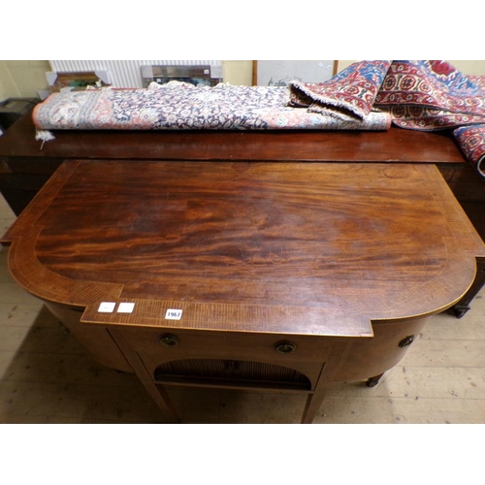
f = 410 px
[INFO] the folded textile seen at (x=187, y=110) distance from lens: 61.6 in.
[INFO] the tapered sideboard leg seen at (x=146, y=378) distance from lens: 48.2 in.
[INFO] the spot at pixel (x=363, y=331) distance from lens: 37.0 in.
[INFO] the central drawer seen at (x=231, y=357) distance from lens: 42.8 in.
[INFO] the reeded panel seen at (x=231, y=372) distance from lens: 47.6 in.
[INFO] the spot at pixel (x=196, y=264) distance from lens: 42.4 in.
